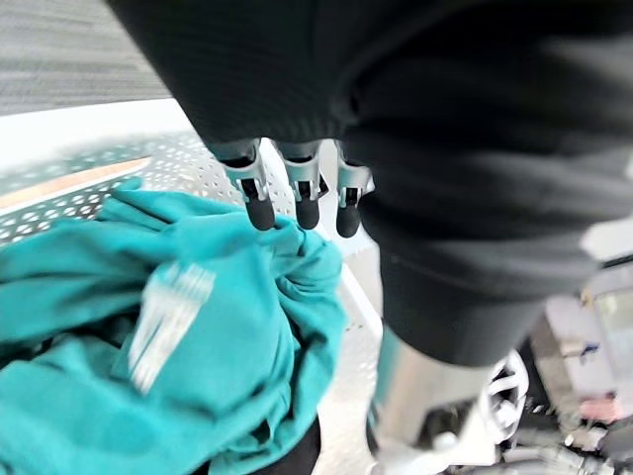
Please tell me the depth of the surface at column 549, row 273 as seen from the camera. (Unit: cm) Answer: 6.9
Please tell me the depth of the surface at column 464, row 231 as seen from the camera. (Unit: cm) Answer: 6.6
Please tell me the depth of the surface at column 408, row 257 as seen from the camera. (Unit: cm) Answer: 7.4
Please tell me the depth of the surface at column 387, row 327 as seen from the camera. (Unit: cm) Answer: 10.5
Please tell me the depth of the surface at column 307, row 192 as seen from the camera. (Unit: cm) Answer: 16.6
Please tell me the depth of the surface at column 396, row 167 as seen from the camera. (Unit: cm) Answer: 6.4
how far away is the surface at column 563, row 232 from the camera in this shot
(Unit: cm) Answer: 6.4
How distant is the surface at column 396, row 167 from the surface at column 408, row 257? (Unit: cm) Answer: 2.3
